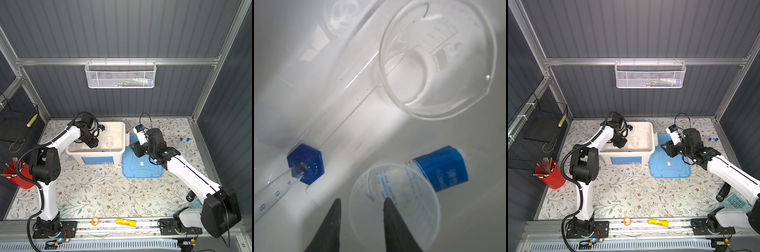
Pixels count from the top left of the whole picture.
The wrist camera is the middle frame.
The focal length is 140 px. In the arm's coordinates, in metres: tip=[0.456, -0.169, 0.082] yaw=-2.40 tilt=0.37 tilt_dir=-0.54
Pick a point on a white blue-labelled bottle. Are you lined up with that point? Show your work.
White blue-labelled bottle: at (443, 168)
Going straight down, the gripper lands at: (366, 169)
Gap right in the image ≈ 0.067 m
Gap up in the image ≈ 0.014 m
Image right, in the arm's axes = (cos(yaw), sin(yaw)) = (cos(-2.40), sin(-2.40)) = (-0.737, -0.675)
Image up, in the arm's axes = (-sin(yaw), cos(yaw)) = (0.675, -0.737)
Move = gap right × image right + gap up × image up = 0.067 × (-0.737, -0.675) + 0.014 × (0.675, -0.737) = (-0.040, -0.056) m
New position = tip + move = (0.456, -0.169) + (-0.040, -0.056) = (0.416, -0.225) m
Length of the move = √((-0.040)² + (-0.056)²) = 0.069 m
Lined up (within 0.02 m)? 0.069 ≥ 0.02, so no
